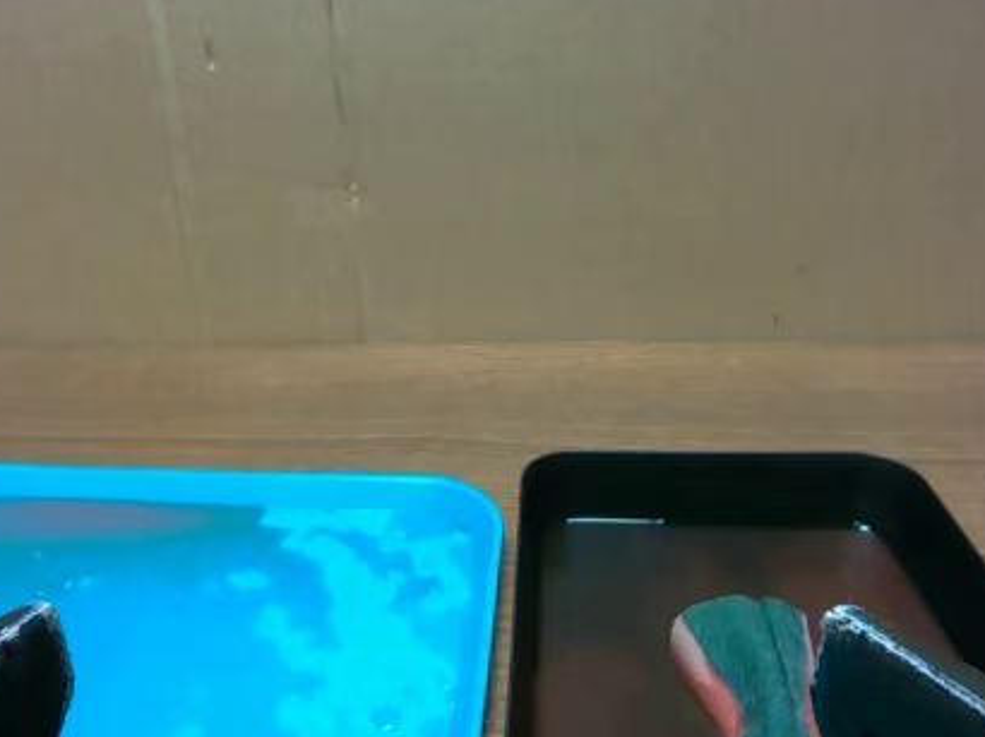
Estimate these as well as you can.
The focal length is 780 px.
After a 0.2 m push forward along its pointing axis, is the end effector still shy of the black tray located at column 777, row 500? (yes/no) Yes.
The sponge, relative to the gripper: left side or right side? Right.
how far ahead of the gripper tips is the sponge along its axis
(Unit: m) About 0.157 m.
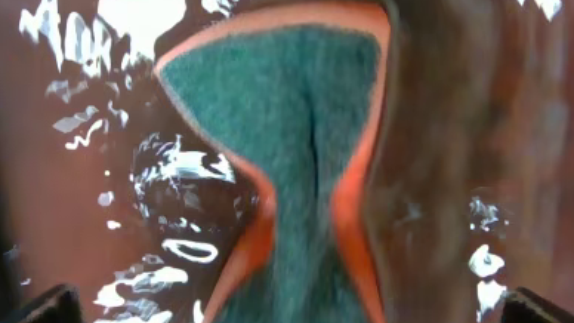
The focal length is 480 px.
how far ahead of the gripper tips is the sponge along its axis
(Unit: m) About 0.018 m.
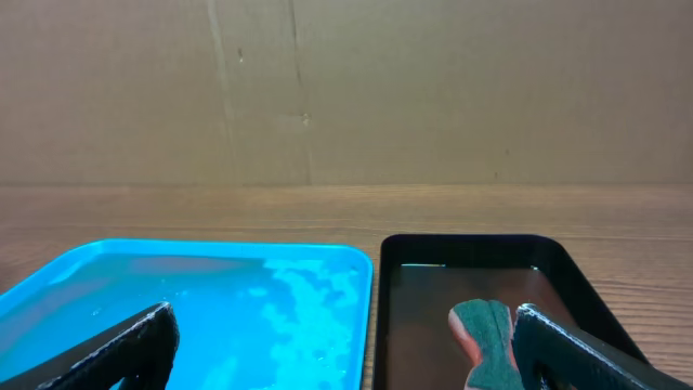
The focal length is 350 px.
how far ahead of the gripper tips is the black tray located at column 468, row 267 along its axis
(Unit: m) About 0.262 m.
